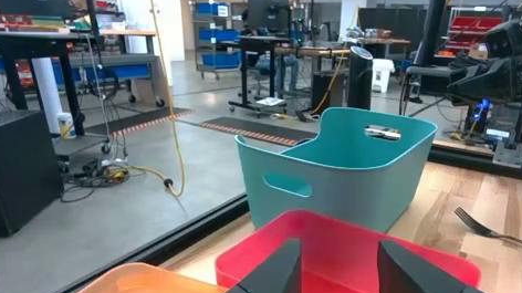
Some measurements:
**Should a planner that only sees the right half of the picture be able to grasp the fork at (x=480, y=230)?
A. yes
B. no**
A

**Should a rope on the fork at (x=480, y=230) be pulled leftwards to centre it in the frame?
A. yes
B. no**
A

